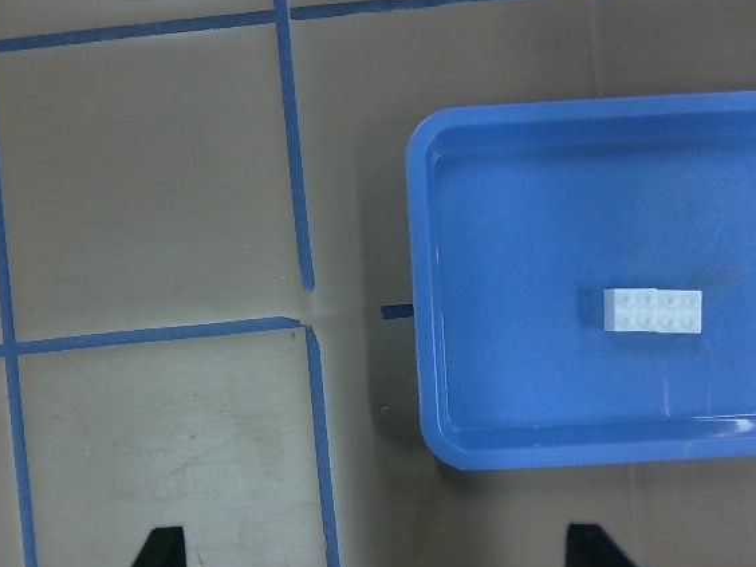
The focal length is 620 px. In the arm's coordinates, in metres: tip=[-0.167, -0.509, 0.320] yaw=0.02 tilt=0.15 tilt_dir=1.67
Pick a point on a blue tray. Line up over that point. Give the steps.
Blue tray: pixel (548, 205)
Going straight down, the gripper lands at: (355, 395)
Offset right in the picture: about 0.153 m
Offset up in the picture: about 0.145 m
Picture right, in the arm's axes = (cos(yaw), sin(yaw)) = (cos(0.02), sin(0.02)) = (1.000, 0.020)
Picture up, in the arm's axes = (-sin(yaw), cos(yaw)) = (-0.020, 1.000)
Move = offset right * picture right + offset up * picture up = 0.153 * (1.000, 0.020) + 0.145 * (-0.020, 1.000) = (0.150, 0.148) m
New position = tip + move = (-0.167, -0.509) + (0.150, 0.148) = (-0.017, -0.361) m
Length of the move = sqrt(0.150^2 + 0.148^2) = 0.211 m
Lined up to begin with (within 0.02 m)? 0.211 >= 0.02, so no
